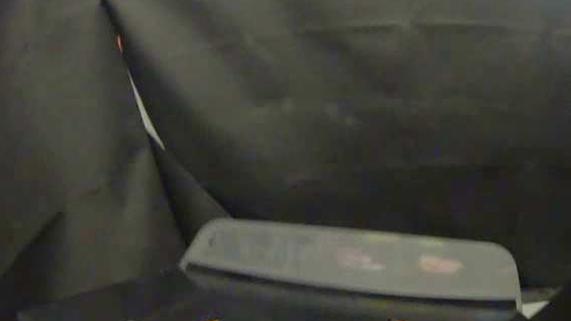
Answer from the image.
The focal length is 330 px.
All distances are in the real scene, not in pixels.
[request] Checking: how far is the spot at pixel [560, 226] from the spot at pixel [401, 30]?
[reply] 22.9 inches
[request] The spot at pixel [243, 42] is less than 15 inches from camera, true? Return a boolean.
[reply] false
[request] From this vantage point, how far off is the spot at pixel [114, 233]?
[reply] 24.1 inches
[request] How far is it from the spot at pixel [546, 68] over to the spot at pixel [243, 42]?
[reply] 21.9 inches
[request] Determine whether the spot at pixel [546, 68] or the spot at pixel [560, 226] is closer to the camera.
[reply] the spot at pixel [546, 68]
